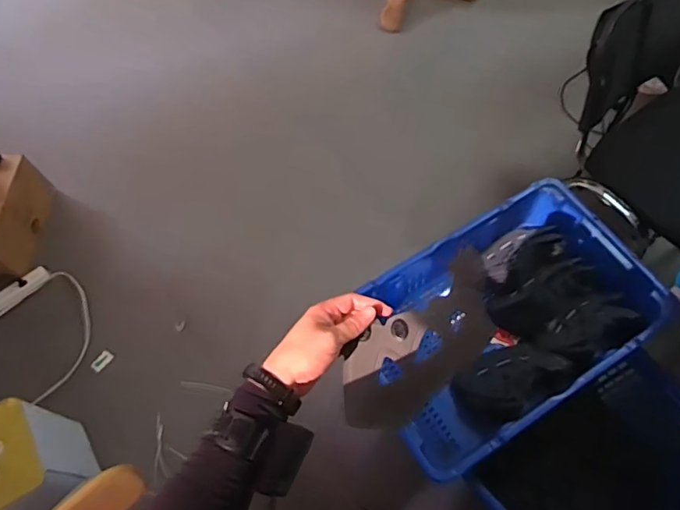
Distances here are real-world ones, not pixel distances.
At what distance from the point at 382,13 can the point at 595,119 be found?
4.325 feet

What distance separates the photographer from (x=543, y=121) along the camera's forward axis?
207.1 cm

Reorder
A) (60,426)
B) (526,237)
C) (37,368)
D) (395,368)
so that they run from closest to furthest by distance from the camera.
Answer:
(395,368), (526,237), (60,426), (37,368)

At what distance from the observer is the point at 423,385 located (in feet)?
2.034

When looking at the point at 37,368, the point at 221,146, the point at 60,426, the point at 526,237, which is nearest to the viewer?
the point at 526,237

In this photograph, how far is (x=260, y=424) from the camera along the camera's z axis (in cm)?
55.7

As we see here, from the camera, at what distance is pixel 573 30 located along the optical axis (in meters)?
1.982

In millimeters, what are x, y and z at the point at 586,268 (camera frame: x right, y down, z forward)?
(613, 34, 1355)

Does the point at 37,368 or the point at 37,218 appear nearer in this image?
the point at 37,368

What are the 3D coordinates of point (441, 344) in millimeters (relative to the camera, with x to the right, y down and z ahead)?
(115, 101, 618)

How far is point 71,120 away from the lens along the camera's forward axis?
6.825 ft

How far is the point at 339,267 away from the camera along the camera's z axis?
222.6 cm

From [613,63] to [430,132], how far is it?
3.151 feet

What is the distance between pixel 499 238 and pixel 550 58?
0.966 meters

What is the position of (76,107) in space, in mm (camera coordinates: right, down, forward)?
(-997, -560, 2082)

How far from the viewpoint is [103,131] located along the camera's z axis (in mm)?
2112

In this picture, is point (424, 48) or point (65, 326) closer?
point (65, 326)

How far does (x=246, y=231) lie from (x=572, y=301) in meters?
1.296

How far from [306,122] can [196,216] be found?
2.065ft

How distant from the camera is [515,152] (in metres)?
2.090

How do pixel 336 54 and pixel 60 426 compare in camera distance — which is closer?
pixel 60 426

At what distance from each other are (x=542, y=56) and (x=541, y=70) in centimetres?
5.0

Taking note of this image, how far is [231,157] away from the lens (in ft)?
7.459
